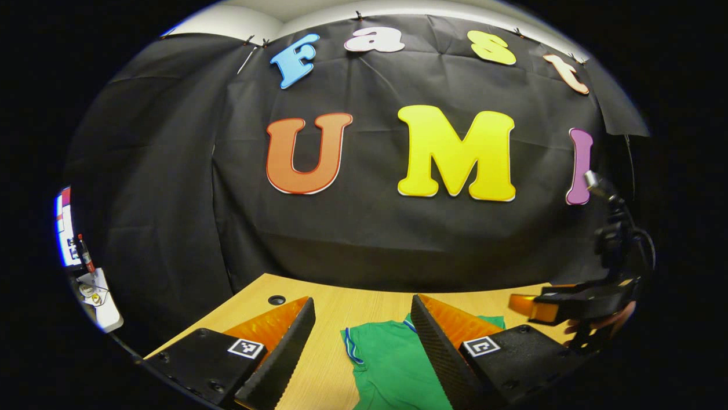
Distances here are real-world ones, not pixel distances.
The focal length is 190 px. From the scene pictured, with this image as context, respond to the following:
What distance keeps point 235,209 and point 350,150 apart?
0.48m

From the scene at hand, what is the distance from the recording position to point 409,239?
45.0cm

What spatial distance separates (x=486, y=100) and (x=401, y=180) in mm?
379

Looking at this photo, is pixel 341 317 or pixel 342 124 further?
pixel 342 124

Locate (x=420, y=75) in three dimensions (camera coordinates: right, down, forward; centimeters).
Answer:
(16.9, -43.8, 39.7)

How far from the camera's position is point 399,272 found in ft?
1.55

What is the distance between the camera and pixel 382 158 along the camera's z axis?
456mm

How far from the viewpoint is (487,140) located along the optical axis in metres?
0.36

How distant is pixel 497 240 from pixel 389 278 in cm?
32.3

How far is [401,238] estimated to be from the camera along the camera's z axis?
0.46 metres

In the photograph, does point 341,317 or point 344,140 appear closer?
point 341,317

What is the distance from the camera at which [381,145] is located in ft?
1.50

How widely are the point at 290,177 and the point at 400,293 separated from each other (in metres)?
0.51

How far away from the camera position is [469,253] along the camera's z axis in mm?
413

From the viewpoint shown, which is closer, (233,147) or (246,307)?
(246,307)

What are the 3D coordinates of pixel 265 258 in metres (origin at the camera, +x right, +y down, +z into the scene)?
(-0.358, 0.223, 0.577)

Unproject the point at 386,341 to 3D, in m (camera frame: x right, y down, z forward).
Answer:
(0.044, 0.299, 0.259)

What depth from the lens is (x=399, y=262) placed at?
46.6 centimetres

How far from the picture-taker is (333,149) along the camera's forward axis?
49.0 centimetres

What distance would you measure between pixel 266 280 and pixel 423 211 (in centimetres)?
51.3

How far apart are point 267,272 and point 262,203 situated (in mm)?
300
